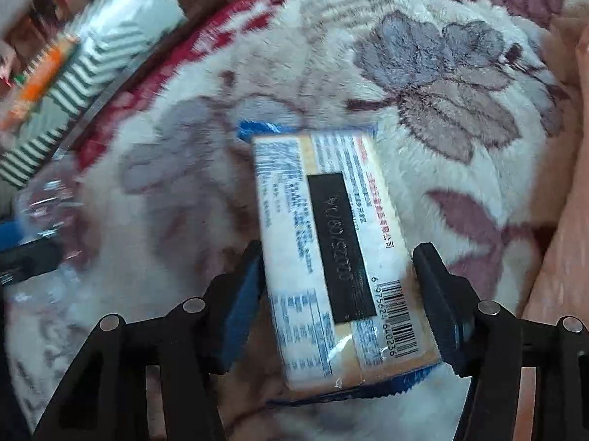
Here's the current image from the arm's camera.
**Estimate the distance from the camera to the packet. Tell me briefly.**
It's roughly 0.097 m from the lens.

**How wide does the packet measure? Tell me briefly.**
Somewhere near 0.047 m.

